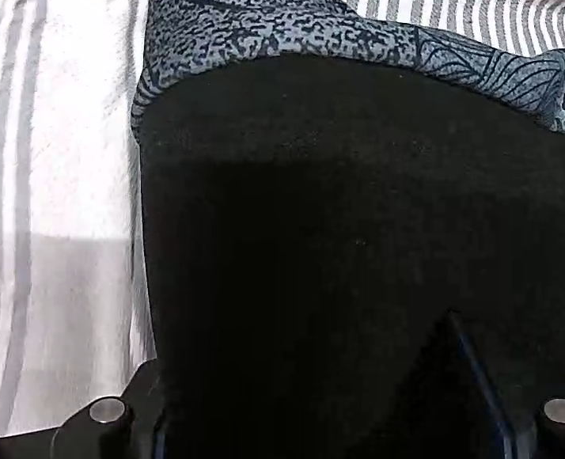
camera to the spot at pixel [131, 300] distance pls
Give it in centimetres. about 23.2 centimeters
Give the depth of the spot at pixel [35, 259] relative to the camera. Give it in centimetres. about 21.6 centimeters
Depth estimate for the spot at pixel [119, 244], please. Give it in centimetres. about 23.6 centimeters
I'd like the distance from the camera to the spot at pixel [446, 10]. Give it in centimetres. about 28.4 centimeters
